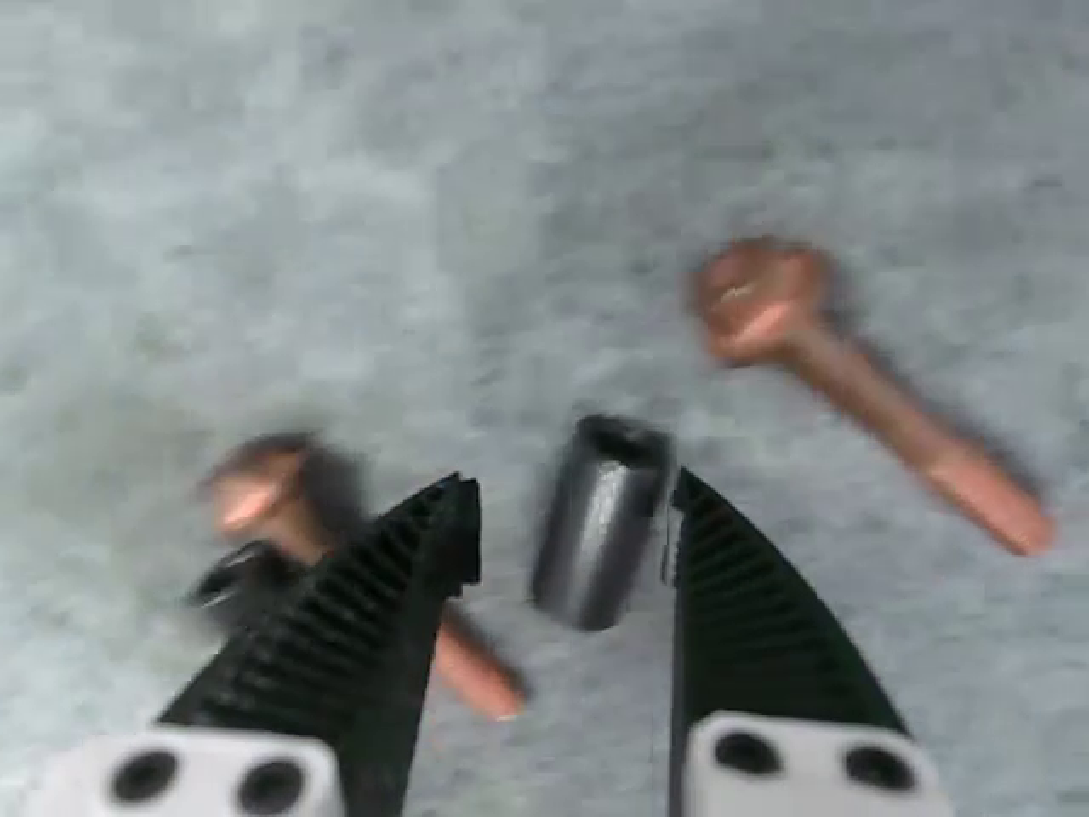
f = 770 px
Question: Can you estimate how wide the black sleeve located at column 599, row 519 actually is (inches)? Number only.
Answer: 0.7

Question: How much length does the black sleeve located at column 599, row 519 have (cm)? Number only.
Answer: 3.6

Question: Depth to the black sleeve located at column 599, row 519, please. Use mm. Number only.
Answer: 122

